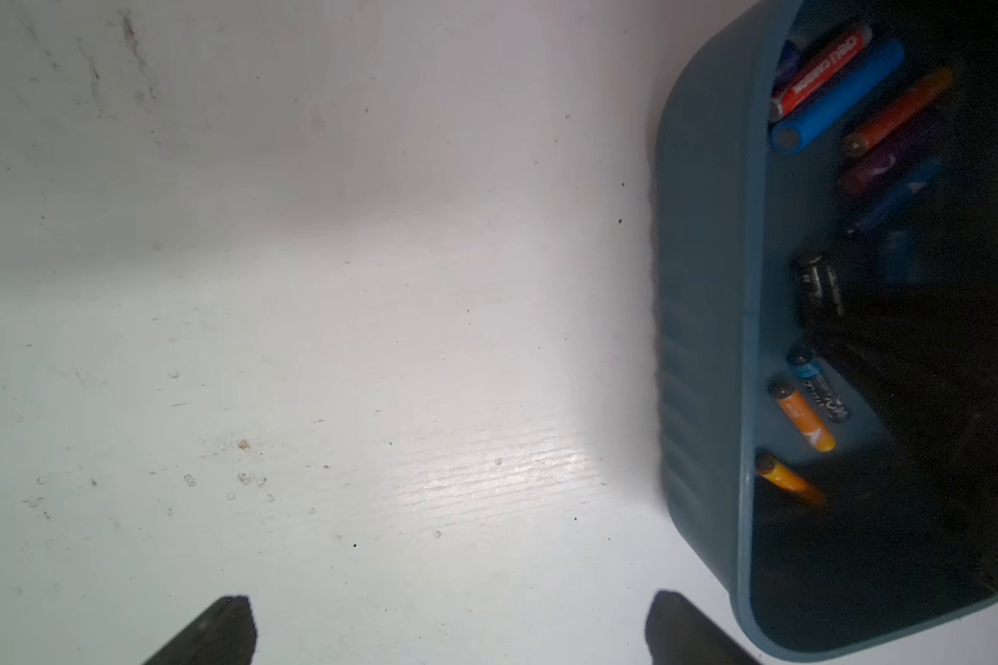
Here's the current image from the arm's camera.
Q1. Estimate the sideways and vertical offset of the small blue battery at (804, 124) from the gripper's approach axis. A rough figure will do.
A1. Right 136 millimetres, up 95 millimetres

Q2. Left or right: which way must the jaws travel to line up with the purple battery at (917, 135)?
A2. Right

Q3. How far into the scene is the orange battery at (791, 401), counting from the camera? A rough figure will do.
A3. 209 millimetres

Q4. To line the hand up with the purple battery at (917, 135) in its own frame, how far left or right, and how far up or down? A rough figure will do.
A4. Right 195 millimetres, up 92 millimetres

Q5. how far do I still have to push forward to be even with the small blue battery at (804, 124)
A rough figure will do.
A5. 127 millimetres

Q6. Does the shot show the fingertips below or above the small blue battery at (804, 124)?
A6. Below

